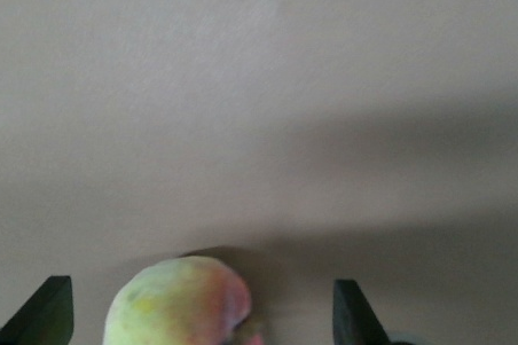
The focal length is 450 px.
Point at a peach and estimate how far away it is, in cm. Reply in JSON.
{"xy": [182, 340], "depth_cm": 18.7}
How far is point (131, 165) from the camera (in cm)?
25.5
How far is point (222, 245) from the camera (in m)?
0.25
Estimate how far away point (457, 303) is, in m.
0.22
